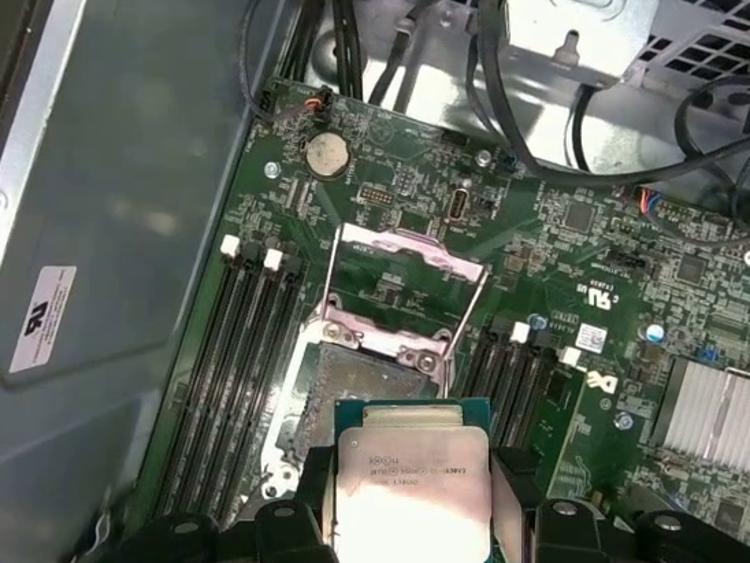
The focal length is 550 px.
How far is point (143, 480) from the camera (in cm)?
25.8
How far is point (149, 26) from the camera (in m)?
0.149
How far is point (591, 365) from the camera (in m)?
0.256
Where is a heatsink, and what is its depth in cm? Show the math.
Position in the image: (717, 413)
Opposite edges: (703, 458), (729, 371)
Apparent size = √((729 - 703)² + (458 - 371)²) = 91 px
Physical size ≈ 4.2 cm
Distance = focal length × physical size / apparent size = 550 × 4.2 / 91 = 25.4 cm
